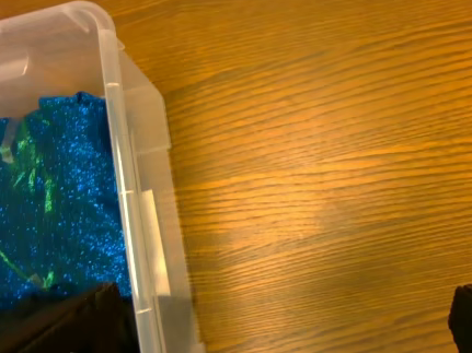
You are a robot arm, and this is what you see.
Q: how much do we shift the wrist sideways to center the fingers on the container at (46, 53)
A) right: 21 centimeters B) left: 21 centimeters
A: B
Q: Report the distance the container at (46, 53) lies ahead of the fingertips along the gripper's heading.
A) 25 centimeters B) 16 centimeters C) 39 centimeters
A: A
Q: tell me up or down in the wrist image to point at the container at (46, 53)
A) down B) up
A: B
